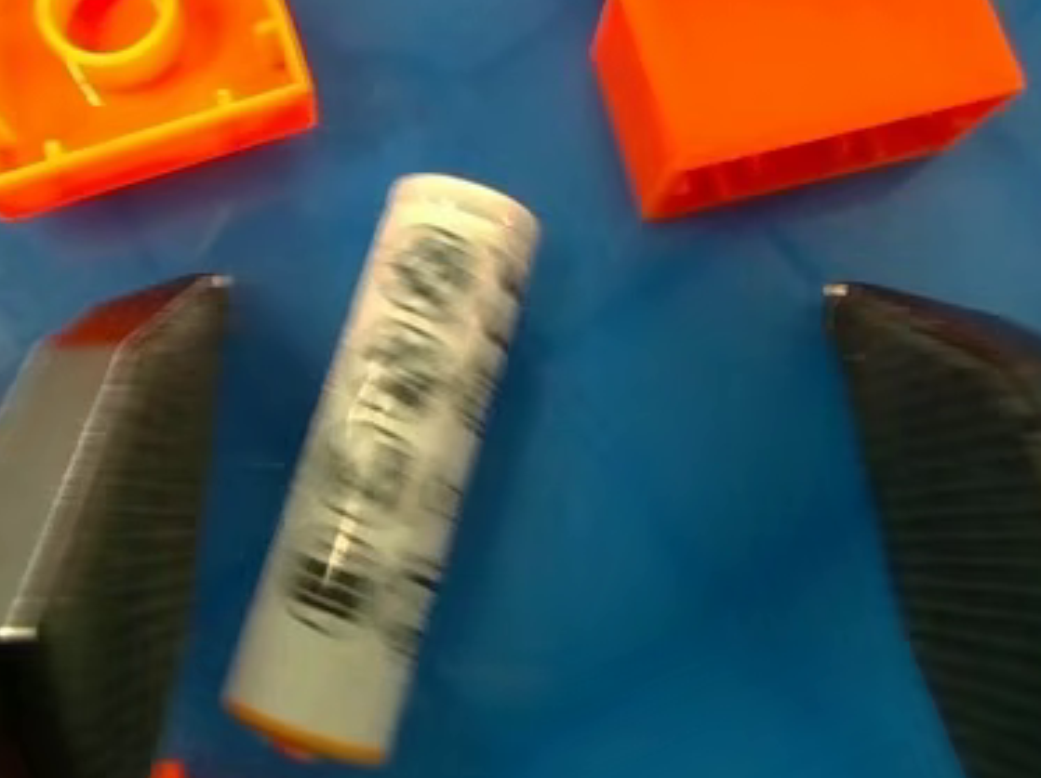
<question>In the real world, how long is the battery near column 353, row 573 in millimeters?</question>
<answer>About 49 mm</answer>
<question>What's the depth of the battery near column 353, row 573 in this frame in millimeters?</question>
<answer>About 89 mm</answer>
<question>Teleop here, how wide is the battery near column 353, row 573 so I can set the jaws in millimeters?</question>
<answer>About 14 mm</answer>
